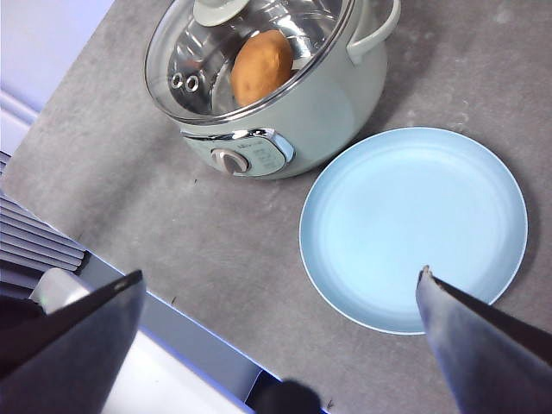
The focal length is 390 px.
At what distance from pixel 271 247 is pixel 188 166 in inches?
7.57

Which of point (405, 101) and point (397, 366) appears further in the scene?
point (405, 101)

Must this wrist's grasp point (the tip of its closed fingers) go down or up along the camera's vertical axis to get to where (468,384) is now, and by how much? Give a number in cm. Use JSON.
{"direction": "down", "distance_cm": 2.2}

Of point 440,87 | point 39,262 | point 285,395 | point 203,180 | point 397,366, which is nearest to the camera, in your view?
point 285,395

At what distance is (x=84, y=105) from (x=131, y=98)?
12.6 cm

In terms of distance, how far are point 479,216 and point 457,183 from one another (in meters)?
0.038

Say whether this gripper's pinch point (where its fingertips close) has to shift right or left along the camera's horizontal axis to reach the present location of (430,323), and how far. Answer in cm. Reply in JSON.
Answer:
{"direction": "right", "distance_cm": 4.6}

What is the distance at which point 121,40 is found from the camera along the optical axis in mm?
768

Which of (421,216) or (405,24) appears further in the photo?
(405,24)

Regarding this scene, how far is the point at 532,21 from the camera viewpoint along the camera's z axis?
15.88 inches

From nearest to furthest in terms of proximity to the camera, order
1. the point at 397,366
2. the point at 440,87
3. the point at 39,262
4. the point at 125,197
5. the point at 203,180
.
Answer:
the point at 397,366, the point at 440,87, the point at 203,180, the point at 125,197, the point at 39,262

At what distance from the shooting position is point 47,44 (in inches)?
50.83

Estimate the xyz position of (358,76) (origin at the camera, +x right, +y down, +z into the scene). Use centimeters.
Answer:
(7.1, -12.2, 36.8)

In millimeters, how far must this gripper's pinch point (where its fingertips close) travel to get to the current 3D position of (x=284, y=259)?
292

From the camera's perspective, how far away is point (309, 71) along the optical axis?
0.329 metres

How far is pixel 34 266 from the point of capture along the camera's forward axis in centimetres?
156.1

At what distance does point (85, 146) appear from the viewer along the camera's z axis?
26.58 inches

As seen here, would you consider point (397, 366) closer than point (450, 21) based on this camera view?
Yes

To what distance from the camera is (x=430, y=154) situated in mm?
389

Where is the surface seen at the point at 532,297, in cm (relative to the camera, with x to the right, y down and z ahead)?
(20.0, 7.3, 31.3)

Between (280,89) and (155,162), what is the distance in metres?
0.311

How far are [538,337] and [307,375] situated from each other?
0.308 meters

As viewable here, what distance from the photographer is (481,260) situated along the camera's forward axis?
1.102ft

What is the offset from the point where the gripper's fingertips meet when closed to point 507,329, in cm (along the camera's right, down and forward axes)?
(5.4, 0.3, -4.1)

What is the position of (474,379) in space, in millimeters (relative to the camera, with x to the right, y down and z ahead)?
(50, 45, 101)

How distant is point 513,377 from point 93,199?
2.060 feet

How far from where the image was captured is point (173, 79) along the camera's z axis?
0.440 metres
